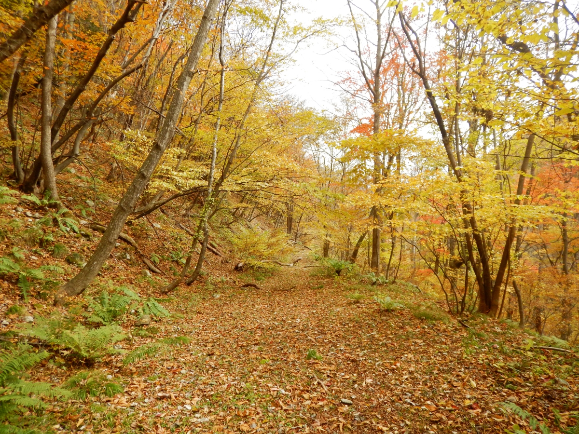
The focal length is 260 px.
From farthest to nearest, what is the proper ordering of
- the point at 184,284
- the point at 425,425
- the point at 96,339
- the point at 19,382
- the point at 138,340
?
the point at 184,284 → the point at 138,340 → the point at 96,339 → the point at 425,425 → the point at 19,382

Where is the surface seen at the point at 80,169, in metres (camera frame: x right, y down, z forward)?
(-8.90, -2.03, 11.28)

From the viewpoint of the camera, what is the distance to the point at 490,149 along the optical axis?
1378 centimetres

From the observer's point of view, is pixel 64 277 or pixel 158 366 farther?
pixel 64 277

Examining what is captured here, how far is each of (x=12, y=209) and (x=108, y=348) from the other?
16.0 feet

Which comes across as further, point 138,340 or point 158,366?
point 138,340

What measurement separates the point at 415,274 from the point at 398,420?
54.6ft

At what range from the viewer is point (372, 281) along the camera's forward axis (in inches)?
440

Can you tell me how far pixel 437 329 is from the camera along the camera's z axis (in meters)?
6.01

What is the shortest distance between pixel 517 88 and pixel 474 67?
90 cm

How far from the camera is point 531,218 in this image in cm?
605

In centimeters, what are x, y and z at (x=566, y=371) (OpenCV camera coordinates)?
(435, 243, 415)

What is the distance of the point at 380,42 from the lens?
1280cm

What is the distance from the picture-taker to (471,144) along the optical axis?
39.7 feet

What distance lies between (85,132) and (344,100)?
14.8m

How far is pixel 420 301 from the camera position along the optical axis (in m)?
8.48

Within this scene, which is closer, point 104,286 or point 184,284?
point 104,286

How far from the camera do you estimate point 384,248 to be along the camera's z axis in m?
15.5

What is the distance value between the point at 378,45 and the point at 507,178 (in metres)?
9.41

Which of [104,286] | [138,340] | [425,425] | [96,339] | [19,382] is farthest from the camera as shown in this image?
[104,286]

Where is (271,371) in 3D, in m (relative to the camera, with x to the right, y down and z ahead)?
(-0.31, 2.69, 4.60)

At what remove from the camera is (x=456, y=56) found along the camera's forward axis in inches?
308

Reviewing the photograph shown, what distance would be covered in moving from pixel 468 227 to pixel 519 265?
7562 mm
